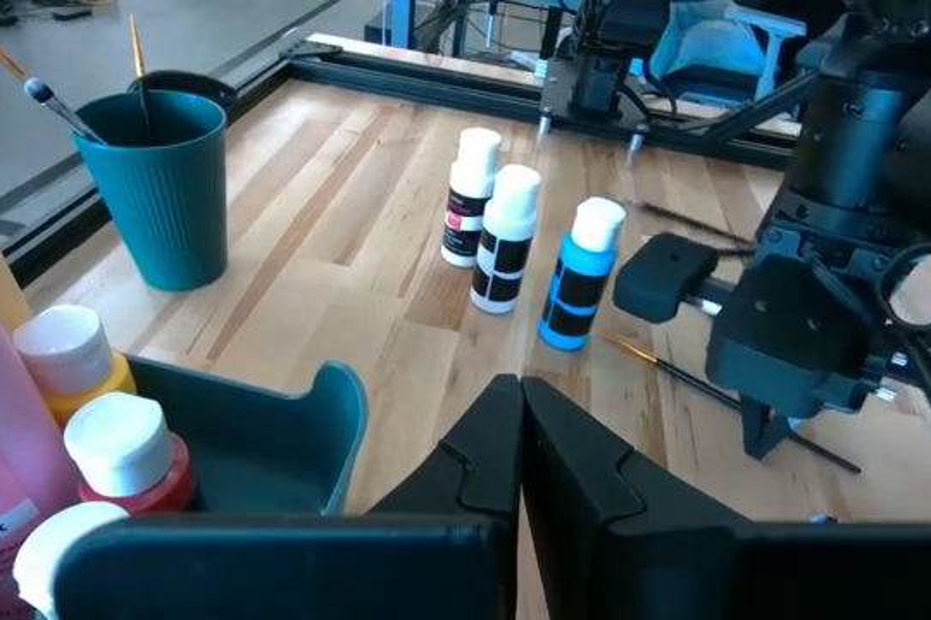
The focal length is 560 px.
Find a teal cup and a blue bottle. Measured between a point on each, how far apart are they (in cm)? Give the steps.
Teal cup: pixel (159, 169), depth ≈ 30.1 cm
Blue bottle: pixel (588, 252), depth ≈ 32.3 cm
Difference in the image plane ≈ 24.1 cm
Depth difference = 32.3 - 30.1 = 2.2 cm
Distance = √(difference in the image plane² + depth difference²) = √(24.1² + 2.2²) = 24.2 cm
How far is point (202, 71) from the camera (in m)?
2.853
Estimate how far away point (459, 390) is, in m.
0.334
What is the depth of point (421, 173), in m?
0.532
